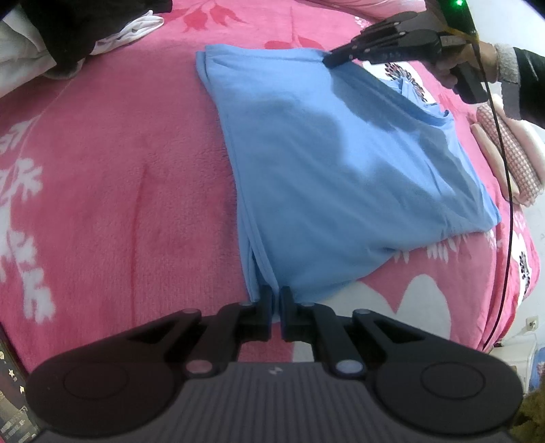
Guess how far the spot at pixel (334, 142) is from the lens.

20.4 centimetres

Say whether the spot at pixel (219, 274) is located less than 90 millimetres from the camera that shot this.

No

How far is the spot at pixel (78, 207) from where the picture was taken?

12.8 centimetres

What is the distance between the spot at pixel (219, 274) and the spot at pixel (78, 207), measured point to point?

10.7 centimetres

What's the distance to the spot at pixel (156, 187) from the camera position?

15.5 centimetres

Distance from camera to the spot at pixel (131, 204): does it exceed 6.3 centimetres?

Yes

